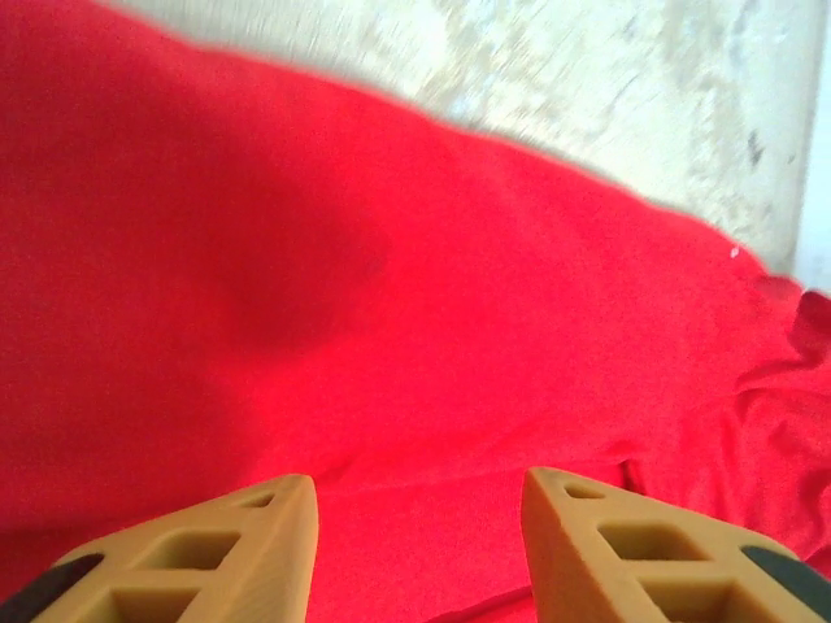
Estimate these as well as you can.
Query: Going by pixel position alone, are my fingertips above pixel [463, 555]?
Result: Yes.
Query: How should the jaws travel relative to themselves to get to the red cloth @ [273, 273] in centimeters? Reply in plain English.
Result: Head 2.9 cm left, 3.2 cm up and 2.8 cm forward.
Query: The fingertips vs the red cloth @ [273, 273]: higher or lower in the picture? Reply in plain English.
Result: In the picture, the fingertips appear lower than the red cloth @ [273, 273].
